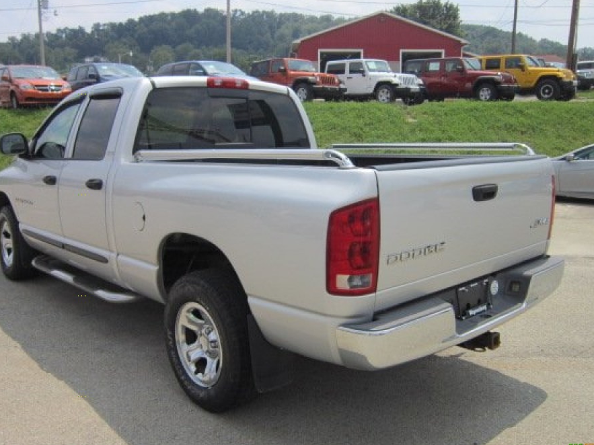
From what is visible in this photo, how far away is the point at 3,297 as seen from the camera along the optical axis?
557 centimetres

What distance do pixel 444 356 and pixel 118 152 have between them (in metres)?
2.73

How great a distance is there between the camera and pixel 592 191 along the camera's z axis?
12089mm

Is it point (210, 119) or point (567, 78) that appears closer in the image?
point (210, 119)

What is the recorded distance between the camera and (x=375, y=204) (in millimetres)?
2669

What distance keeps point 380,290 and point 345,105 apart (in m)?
17.9

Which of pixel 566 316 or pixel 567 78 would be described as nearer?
pixel 566 316

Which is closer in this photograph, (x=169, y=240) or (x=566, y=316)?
(x=169, y=240)

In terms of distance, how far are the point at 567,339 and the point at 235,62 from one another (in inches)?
2718

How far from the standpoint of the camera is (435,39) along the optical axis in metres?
43.1

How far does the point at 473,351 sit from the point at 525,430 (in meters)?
1.09

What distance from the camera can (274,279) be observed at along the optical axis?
115 inches

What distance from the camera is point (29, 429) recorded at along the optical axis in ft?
10.7

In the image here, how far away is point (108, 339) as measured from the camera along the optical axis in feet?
15.0

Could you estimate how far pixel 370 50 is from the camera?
42.9m

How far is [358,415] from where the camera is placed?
11.3 feet

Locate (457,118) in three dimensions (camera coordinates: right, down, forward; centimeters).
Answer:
(521, -337, 1924)

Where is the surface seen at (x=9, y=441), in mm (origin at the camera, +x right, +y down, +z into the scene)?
(-1529, 1169, 3136)

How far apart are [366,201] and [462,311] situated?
3.37ft

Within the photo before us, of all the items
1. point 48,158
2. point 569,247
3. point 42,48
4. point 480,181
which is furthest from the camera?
point 42,48

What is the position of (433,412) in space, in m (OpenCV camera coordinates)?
(0.80, 1.11, 3.48)

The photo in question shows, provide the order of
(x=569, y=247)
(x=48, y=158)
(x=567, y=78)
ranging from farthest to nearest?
(x=567, y=78) → (x=569, y=247) → (x=48, y=158)

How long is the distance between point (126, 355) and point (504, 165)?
2.88 m
